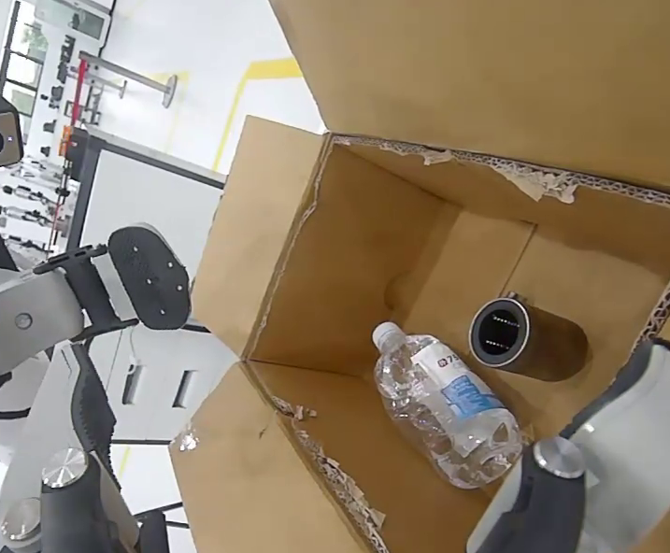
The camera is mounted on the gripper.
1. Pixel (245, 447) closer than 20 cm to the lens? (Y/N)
N
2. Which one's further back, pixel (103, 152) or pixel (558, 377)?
Pixel (103, 152)
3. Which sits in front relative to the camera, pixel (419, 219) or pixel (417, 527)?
Pixel (417, 527)
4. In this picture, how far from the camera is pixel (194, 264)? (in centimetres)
102.7 cm
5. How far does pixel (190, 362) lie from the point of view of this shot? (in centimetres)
110.1 cm
